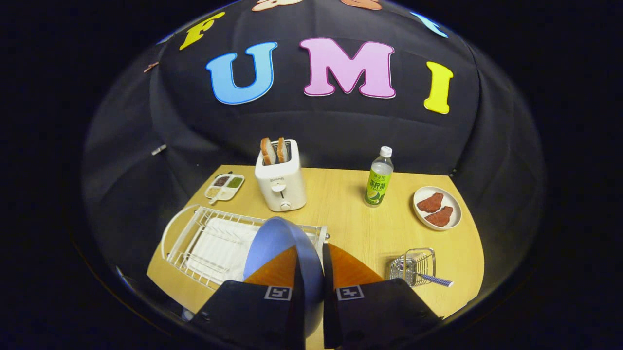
Input: Along the viewing direction, how far away is the white dish rack located at (194,238) in centimetres? No need to be exact. Tell me briefly.
Output: 36 cm or so.
Input: Along the viewing direction, how far away is the surface at (289,84) in centimetres? No need to be exact. Tell me briefly.
Output: 46 cm or so.
Input: Along the viewing direction, how far away is the surface at (259,122) in centimetres? No need to be exact. Tell me briefly.
Output: 57 cm or so.
Input: Along the viewing direction, how far away is the surface at (412,128) in centimetres? No need to be exact. Tell me briefly.
Output: 55 cm or so.
Input: Along the viewing direction, how far away is the surface at (346,113) in centimetres? No need to be exact. Tell me briefly.
Output: 53 cm or so.
